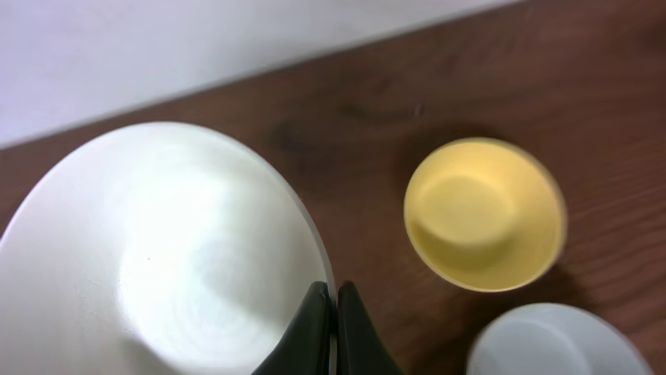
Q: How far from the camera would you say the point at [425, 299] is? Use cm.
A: 29.1cm.
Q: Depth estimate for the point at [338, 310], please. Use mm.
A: 78mm.
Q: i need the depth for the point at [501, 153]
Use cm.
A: 28.2cm.
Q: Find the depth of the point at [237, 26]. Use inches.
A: 11.7in.
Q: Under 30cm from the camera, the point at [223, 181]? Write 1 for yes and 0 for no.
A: 1
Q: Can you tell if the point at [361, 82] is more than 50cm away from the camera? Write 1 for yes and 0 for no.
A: 0
